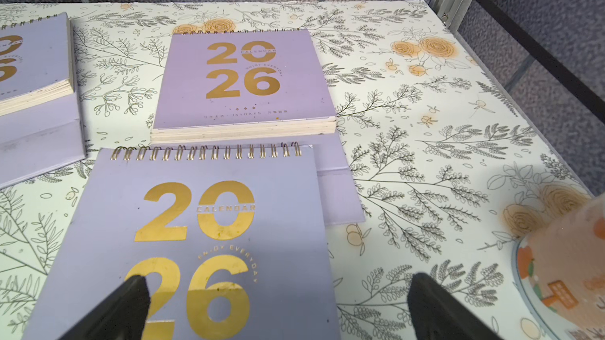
The lateral move that lines the hand up with the small cup near (583,263) is 5.9 inches right.
To point right at the cover near (236,77), I need to shift 1.5 inches left and 0.9 inches up.
